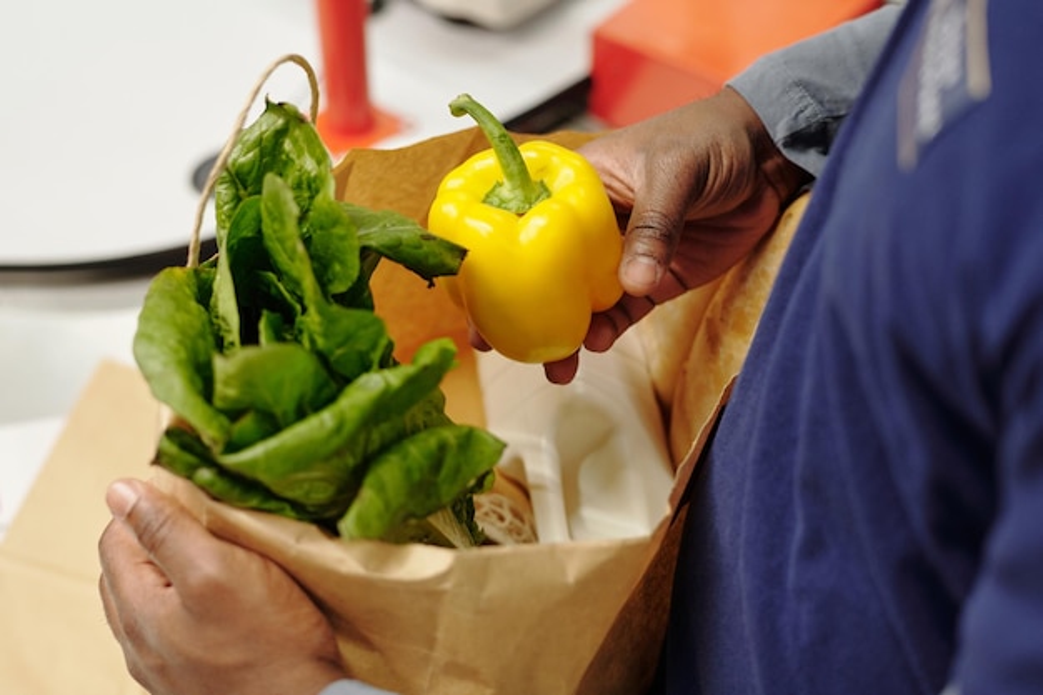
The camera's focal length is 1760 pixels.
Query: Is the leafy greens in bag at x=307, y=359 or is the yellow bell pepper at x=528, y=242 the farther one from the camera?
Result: the yellow bell pepper
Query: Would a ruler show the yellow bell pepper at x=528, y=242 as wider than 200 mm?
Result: no
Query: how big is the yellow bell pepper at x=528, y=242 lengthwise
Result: 137 mm
